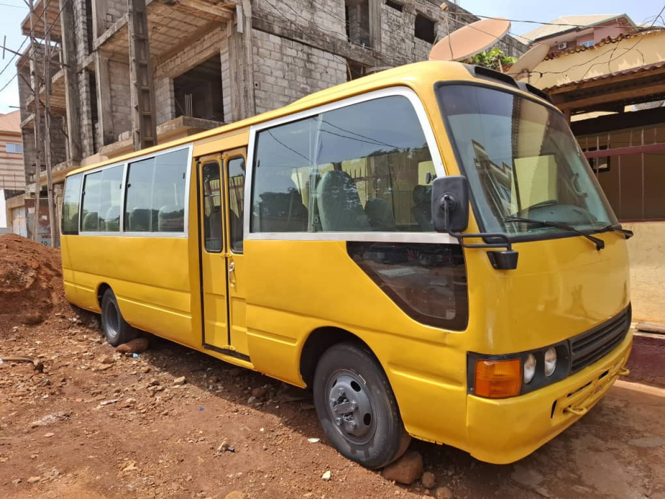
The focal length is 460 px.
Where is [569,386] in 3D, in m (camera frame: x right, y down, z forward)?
(1.30, 0.75, 2.55)

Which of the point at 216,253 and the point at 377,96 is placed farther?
the point at 216,253

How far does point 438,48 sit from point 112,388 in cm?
639

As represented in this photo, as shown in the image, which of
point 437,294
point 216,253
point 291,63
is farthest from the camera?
point 291,63

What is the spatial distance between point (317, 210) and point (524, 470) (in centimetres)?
224

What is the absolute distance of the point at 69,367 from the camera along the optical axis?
18.3ft

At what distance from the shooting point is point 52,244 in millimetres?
19953

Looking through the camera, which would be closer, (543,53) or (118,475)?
(118,475)

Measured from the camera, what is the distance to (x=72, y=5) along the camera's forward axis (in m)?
20.0

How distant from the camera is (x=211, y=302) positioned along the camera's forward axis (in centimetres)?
451

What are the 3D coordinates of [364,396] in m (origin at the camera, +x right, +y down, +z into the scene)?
(0.21, 0.97, 3.07)

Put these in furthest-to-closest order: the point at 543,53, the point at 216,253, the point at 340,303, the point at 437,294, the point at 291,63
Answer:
the point at 291,63 → the point at 543,53 → the point at 216,253 → the point at 340,303 → the point at 437,294

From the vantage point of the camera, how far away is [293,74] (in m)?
14.9

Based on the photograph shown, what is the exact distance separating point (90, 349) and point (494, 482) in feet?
18.0

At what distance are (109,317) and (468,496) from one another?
535cm

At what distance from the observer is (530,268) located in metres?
2.40

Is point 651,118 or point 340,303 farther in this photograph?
point 651,118

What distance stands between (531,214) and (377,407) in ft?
4.95

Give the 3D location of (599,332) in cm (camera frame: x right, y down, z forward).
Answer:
(167, 52, 291)

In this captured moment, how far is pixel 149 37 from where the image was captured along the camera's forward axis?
14969mm

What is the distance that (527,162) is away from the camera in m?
2.97

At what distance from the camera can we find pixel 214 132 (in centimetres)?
434

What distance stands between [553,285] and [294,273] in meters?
1.72
